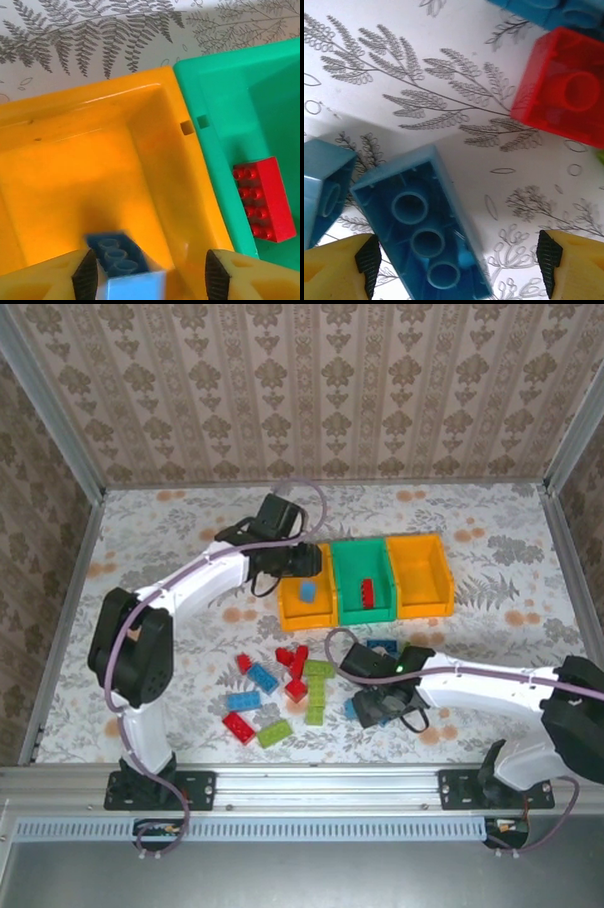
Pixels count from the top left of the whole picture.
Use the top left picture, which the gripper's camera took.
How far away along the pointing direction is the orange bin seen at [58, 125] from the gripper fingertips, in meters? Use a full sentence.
Along the gripper's pointing direction, the orange bin seen at [58, 125] lies ahead of the fingertips by 0.080 m.
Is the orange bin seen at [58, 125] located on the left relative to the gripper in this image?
yes
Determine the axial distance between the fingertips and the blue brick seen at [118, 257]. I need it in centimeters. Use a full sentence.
The forward distance from the fingertips along the approach axis to the blue brick seen at [118, 257] is 4.6 cm.
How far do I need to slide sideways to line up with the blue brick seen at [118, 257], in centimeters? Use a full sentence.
The horizontal offset in the image from the tool tip to the blue brick seen at [118, 257] is 1.7 cm to the left.
